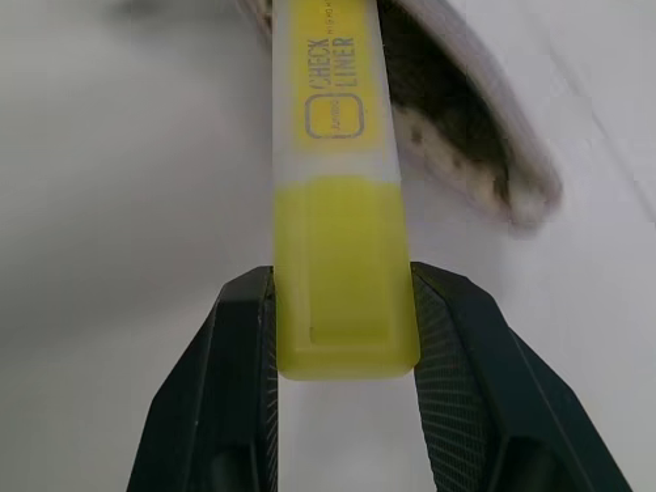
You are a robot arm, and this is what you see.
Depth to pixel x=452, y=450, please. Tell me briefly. Roughly 7.2cm.
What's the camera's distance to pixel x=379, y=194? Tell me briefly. The camera is 9.8cm from pixel x=379, y=194.
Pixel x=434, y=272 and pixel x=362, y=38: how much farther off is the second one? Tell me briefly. By about 2.6cm.
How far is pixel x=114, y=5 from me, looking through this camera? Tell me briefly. Maybe 18.4cm.
